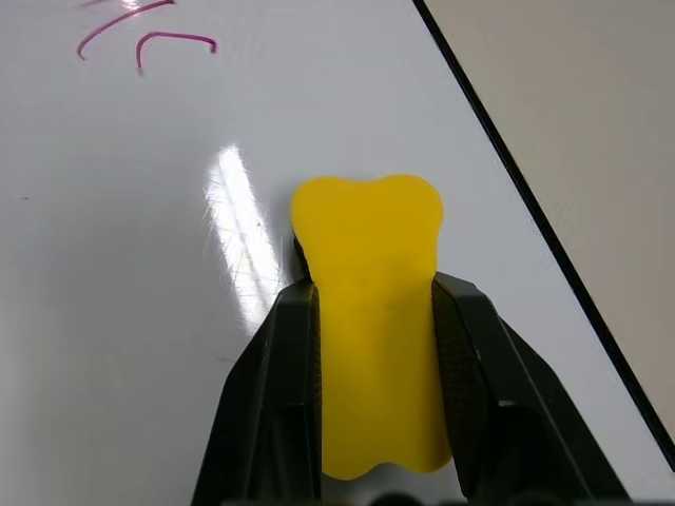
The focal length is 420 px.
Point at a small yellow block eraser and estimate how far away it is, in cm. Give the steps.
Location: (366, 234)
Edge pixels: (366, 182), (374, 465)
Size in the image = sqrt((374 - 366)^2 + (465 - 182)^2) = 283 px
Physical size ≈ 6.2 cm
Distance from the camera = focal length * physical size / size in the image = 420 * 6.2 / 283 = 9.2 cm
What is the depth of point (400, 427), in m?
0.082
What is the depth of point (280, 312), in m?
0.080
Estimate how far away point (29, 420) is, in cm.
9.1
